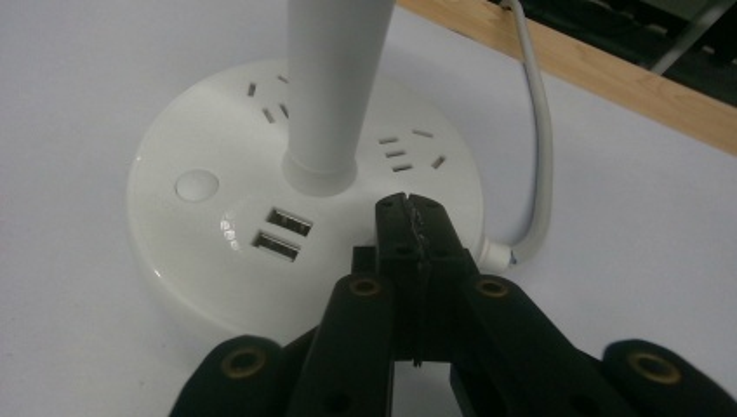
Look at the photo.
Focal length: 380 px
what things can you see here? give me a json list ["round white base with power sockets and usb ports", "white post", "round button", "white cable", "black gripper", "white surface", "wooden edge"]
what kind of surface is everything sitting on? a plain white surface with a wooden edge
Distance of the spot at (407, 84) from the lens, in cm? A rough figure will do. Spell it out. twenty centimetres
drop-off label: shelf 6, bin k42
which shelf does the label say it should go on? shelf 6
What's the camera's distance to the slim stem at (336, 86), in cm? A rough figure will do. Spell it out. eight centimetres
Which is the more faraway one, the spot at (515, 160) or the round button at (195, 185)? the spot at (515, 160)
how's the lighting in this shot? dim and a bit grey
